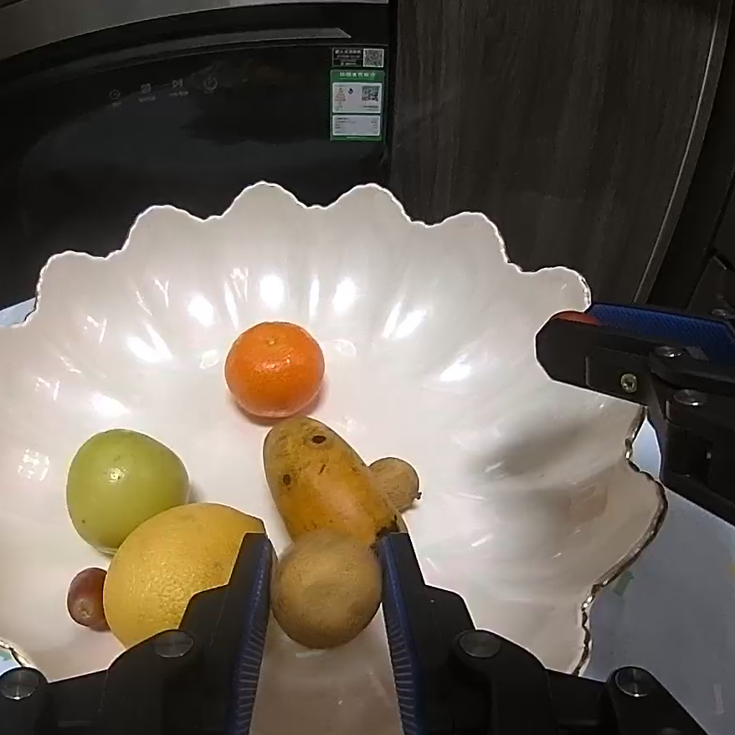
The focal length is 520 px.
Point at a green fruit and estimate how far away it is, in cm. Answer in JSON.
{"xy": [127, 487], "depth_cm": 16.8}
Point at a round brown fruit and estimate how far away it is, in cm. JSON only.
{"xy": [326, 590], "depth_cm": 10.0}
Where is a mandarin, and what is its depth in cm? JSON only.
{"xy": [275, 370], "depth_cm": 21.9}
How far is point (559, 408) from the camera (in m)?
0.205
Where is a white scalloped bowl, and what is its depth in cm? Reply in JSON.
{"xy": [332, 251], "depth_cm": 27.5}
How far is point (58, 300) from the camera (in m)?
0.228
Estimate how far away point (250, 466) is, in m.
0.227
